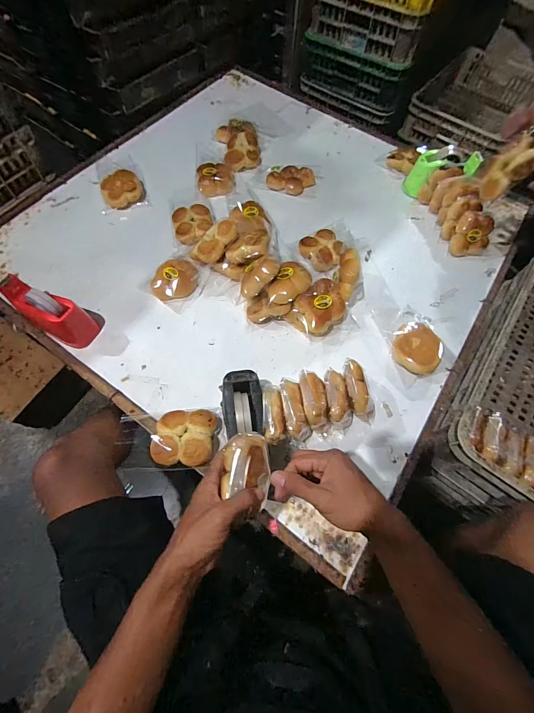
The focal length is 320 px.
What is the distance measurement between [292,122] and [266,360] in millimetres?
885

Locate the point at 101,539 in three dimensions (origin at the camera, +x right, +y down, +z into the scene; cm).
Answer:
(-22.6, 25.1, 43.4)

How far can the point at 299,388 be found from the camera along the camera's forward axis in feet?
1.94

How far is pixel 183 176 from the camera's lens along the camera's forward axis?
0.93m

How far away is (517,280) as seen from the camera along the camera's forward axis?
78.1cm

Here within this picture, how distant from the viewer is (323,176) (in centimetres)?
98.8

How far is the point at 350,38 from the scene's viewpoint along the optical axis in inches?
41.65

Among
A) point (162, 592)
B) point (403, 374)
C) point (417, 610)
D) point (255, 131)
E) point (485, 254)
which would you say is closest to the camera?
point (162, 592)

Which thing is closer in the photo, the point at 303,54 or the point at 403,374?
the point at 403,374

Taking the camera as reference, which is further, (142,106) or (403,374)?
(142,106)

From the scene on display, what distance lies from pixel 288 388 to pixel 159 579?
0.35m

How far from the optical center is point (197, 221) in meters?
0.84

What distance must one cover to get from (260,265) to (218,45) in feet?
3.21

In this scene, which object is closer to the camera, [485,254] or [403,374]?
[403,374]

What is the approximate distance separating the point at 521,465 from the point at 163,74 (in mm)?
1476

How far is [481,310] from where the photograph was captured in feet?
2.57

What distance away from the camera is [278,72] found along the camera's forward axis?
4.120 feet

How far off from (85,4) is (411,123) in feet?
3.75

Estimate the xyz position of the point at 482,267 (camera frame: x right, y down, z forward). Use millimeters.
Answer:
(582, -239, 856)

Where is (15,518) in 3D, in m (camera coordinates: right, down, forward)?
(-0.656, 0.423, 0.825)

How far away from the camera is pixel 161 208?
87.7cm

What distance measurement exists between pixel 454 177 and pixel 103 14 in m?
1.06

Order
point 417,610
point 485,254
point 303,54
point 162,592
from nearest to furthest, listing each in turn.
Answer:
point 162,592 < point 417,610 < point 485,254 < point 303,54
